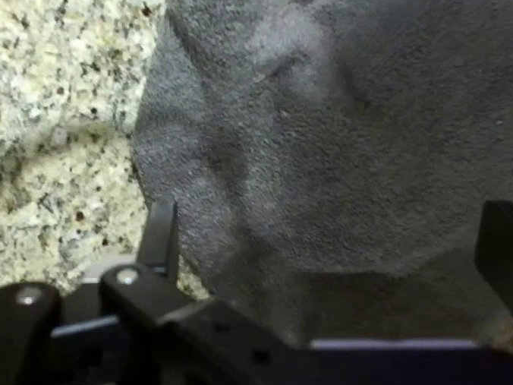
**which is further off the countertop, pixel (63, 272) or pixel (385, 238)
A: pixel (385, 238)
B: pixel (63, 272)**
A

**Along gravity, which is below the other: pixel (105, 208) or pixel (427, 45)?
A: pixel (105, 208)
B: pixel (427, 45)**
A

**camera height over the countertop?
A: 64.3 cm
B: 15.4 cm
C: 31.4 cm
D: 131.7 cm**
C

